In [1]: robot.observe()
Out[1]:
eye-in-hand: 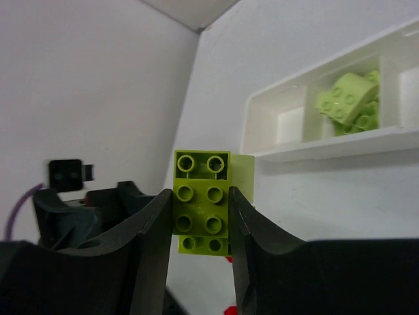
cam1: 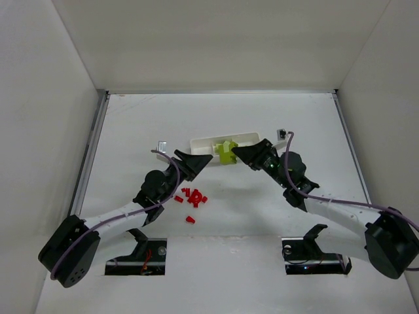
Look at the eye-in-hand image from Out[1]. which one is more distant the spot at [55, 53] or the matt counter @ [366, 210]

The spot at [55, 53]

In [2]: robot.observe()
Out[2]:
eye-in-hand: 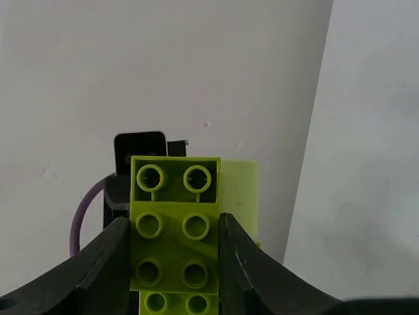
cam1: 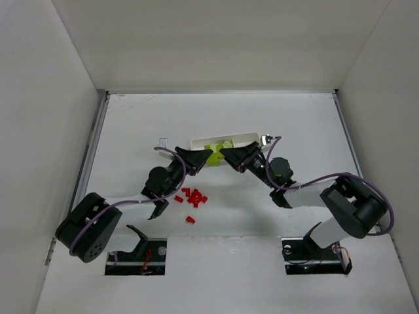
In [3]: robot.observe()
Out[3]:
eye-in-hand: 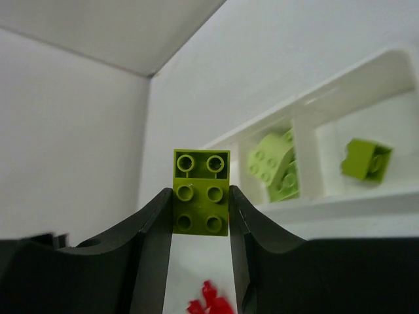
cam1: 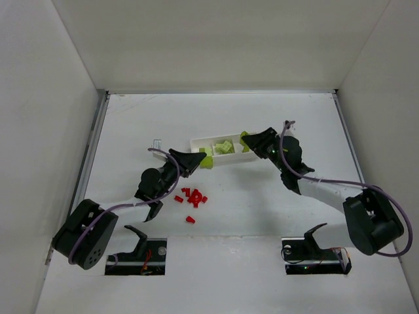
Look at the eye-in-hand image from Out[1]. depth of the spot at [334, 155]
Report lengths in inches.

Roughly 11.5 inches

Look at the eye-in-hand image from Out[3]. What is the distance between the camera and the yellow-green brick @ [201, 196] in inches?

Roughly 5.4 inches

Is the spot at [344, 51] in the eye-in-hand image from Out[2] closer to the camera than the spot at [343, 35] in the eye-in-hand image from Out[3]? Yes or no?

No

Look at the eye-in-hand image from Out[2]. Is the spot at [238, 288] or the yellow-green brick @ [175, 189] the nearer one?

The spot at [238, 288]

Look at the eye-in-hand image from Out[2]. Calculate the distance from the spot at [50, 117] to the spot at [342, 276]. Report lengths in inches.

Roughly 21.3 inches

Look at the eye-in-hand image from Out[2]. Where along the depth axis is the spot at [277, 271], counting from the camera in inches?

Roughly 3.6 inches

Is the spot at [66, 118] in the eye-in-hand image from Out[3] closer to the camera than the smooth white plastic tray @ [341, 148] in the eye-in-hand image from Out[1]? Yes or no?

No

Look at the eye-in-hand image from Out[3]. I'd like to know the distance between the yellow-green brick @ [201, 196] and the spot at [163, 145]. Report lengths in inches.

Roughly 20.7 inches

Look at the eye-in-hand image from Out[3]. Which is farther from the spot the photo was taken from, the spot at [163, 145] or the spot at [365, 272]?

The spot at [163, 145]

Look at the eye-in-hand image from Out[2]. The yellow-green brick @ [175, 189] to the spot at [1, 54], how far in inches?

Roughly 27.0 inches

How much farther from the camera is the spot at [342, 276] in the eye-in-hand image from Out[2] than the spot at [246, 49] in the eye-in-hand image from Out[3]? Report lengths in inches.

2.4 inches

